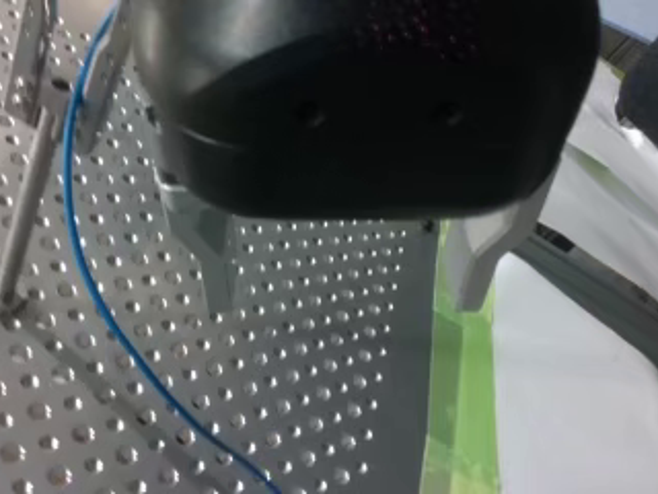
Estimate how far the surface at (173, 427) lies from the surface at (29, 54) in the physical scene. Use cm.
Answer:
Approximately 16.8 centimetres.
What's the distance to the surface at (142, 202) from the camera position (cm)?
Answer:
Approximately 35.5 centimetres.
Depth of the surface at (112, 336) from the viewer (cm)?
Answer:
Approximately 29.1 centimetres.
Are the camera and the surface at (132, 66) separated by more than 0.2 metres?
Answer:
Yes.
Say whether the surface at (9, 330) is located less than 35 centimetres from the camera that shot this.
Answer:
Yes.
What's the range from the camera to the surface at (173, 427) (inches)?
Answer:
Approximately 11.0 inches.
